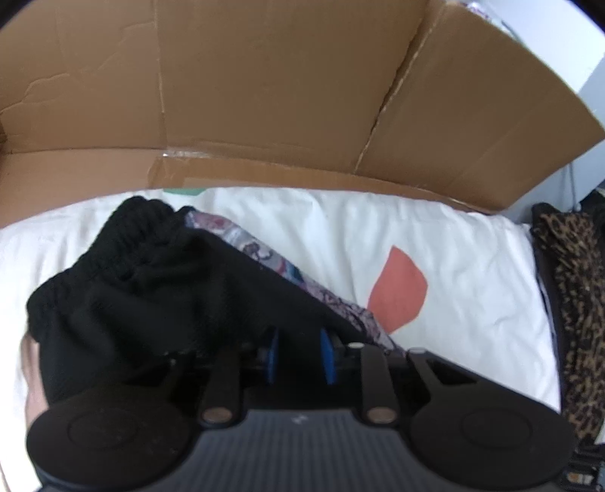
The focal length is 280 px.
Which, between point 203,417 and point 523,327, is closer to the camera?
point 203,417

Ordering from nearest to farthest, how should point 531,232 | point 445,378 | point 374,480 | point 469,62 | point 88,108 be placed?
point 374,480 < point 445,378 < point 469,62 < point 88,108 < point 531,232

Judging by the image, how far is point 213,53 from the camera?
16.6cm

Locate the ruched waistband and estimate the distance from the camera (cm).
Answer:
[125,242], 14.7 cm

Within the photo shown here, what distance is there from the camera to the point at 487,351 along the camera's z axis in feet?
0.64

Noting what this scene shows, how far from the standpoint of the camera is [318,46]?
0.525 ft

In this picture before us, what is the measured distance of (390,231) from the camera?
237 mm

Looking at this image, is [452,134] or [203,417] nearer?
[203,417]

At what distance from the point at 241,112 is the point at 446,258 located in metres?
0.23

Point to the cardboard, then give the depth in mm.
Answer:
(265,95), 202 mm

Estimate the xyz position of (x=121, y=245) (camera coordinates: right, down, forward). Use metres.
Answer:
(-0.113, -0.011, 0.145)

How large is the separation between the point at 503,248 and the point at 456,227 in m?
0.07

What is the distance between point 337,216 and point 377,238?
0.131 feet

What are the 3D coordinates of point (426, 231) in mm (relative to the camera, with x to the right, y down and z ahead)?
(116, -30, 243)

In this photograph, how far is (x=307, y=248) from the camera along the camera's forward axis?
215 mm

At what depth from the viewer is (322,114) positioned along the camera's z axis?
0.22 metres

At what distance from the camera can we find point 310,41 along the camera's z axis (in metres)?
0.16

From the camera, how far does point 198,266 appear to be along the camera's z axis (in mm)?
154

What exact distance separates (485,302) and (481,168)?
131mm
